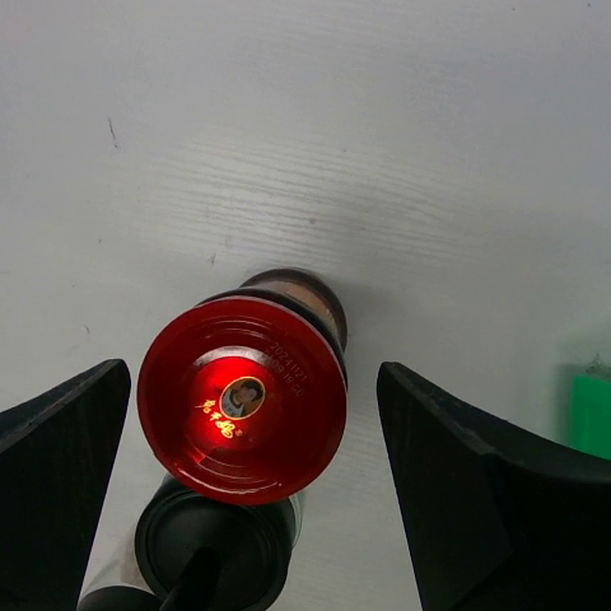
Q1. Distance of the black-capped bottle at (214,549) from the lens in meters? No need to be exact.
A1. 0.19

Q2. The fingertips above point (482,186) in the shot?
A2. no

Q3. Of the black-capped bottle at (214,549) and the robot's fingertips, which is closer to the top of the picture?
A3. the robot's fingertips

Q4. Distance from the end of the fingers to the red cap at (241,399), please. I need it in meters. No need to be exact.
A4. 0.01

